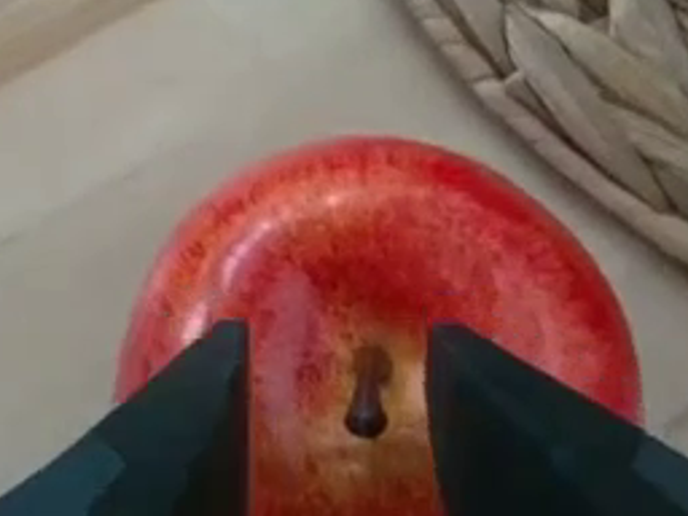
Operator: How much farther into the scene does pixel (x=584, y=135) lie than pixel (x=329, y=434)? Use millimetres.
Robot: ~80 mm
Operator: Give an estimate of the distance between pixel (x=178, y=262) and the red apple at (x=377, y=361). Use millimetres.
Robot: ~30 mm
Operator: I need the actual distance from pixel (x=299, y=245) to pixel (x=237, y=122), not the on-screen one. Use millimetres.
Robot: ~86 mm
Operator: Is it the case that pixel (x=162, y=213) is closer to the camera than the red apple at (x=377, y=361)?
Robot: no
